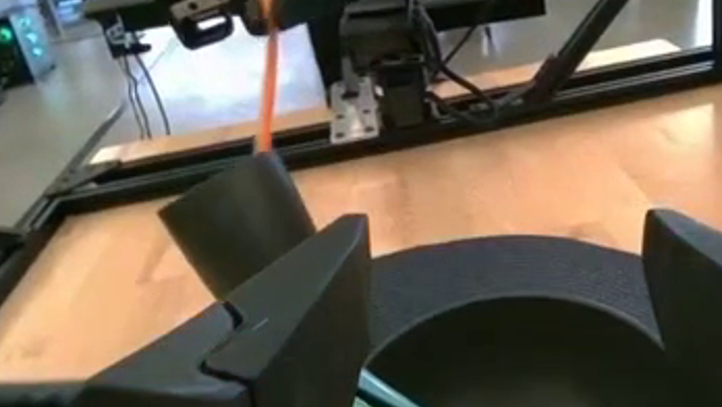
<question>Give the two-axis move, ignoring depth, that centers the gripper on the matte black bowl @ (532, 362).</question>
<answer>Adjust 4 cm to the right and 17 cm down.</answer>
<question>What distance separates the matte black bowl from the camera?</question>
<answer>Close to 33 cm.</answer>
